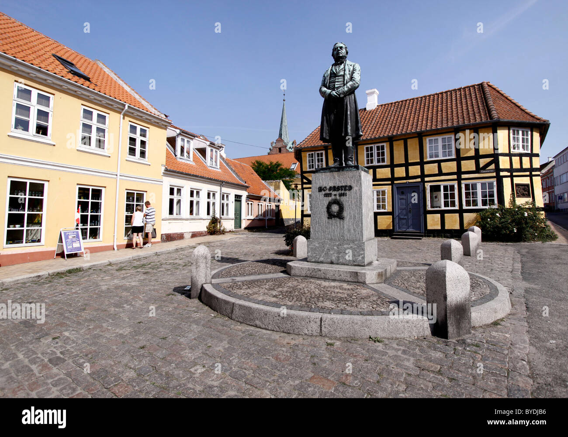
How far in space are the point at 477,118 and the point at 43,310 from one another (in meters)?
19.2

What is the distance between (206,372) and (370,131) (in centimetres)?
1852

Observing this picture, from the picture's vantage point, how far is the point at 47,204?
9.75 metres

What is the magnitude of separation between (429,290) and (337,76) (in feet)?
16.4

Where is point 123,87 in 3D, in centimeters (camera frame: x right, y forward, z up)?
(-832, 1466, 677)

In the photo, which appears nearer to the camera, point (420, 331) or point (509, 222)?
point (420, 331)

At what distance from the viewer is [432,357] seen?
3.03 metres

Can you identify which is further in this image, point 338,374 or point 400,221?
point 400,221

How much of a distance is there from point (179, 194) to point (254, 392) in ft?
51.5

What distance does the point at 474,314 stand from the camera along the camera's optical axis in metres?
3.83

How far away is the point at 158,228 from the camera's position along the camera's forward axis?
14.6 metres

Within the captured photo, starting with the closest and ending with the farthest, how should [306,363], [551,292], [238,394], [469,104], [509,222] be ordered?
[238,394] < [306,363] < [551,292] < [509,222] < [469,104]

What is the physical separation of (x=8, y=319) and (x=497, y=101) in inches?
871

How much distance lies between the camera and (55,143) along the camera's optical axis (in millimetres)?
9984

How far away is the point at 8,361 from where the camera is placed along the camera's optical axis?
3100 millimetres

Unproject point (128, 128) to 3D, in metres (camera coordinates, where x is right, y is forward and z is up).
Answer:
(-7.08, 12.87, 4.11)

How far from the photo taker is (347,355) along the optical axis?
309 centimetres

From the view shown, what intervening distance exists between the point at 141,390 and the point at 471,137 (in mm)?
18194

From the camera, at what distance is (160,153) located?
14.8 meters

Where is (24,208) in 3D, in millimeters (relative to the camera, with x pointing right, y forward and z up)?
(-8463, 9219, 313)

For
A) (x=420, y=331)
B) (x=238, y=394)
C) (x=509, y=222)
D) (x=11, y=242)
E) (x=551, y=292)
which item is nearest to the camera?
(x=238, y=394)

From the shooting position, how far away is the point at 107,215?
11.9 m

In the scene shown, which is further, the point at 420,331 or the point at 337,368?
the point at 420,331
